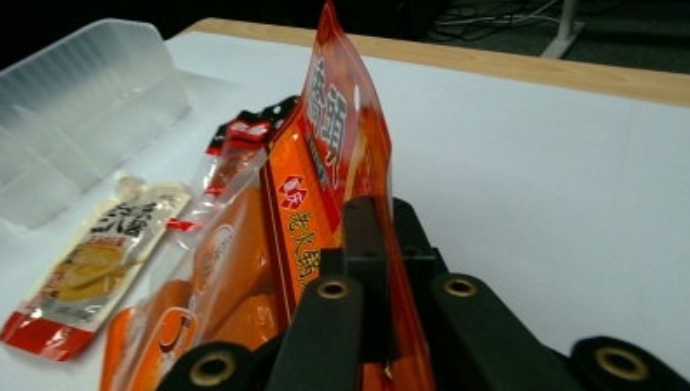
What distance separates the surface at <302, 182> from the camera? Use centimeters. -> 18.2
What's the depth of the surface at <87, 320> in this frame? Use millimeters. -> 256
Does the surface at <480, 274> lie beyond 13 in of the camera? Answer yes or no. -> no
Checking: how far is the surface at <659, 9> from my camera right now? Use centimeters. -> 155.9
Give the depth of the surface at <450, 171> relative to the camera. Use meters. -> 0.291
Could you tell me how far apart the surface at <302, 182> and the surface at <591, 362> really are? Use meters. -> 0.144
